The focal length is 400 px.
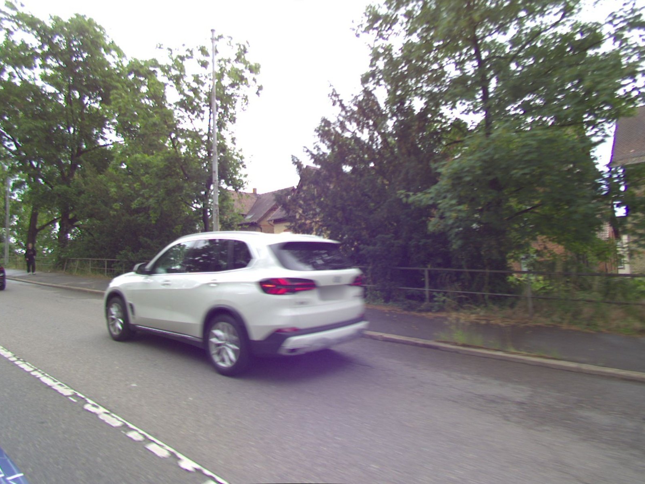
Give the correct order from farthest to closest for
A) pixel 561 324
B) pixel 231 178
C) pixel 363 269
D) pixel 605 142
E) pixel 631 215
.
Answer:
pixel 231 178 > pixel 631 215 > pixel 561 324 > pixel 605 142 > pixel 363 269

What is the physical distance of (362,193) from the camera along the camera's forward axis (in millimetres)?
10269

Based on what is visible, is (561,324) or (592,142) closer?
(592,142)

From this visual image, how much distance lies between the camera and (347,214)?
1196 centimetres

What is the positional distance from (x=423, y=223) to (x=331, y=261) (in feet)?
19.8

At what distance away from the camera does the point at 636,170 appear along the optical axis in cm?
799

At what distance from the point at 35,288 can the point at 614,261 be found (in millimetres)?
22359

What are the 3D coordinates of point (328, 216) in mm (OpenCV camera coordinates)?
(164, -678, 11144)

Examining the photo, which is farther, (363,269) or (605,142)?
(605,142)

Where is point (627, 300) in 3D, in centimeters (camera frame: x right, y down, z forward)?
(603, 112, 831)

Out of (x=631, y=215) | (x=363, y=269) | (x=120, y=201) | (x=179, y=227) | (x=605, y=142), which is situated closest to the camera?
(x=363, y=269)

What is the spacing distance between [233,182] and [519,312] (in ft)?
40.3

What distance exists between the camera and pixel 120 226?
61.7ft

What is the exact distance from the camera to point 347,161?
11.4 metres

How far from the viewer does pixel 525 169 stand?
6.87 metres

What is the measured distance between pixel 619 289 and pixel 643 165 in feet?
7.78

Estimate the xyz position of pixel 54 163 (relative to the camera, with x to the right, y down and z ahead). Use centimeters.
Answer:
(-1652, -470, 2394)

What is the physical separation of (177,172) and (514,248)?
14.3 m

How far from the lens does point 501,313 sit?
8.31 metres

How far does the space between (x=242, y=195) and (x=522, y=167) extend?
14.8 metres

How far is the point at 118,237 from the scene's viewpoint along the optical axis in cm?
1914

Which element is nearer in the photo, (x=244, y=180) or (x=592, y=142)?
(x=592, y=142)

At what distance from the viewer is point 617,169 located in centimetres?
832
